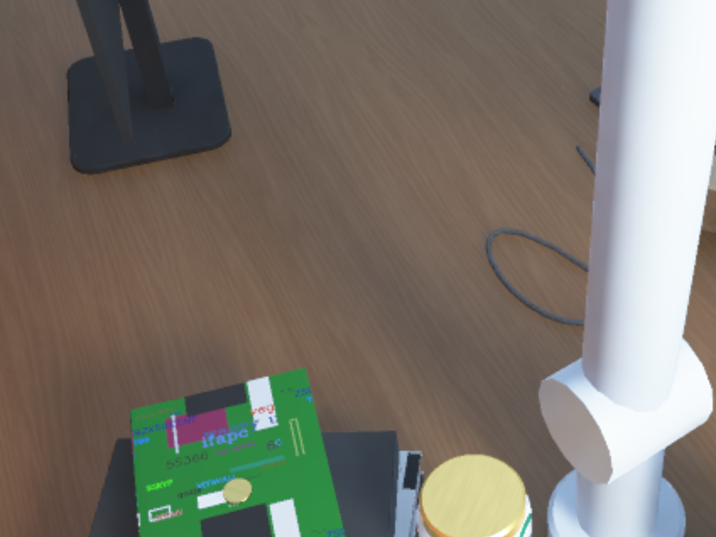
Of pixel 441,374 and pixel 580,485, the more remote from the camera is pixel 441,374.
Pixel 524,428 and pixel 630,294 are 327mm apart.
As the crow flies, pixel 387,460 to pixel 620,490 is 180mm.
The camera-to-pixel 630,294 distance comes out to 590mm.
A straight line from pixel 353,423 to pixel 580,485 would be 230mm long.
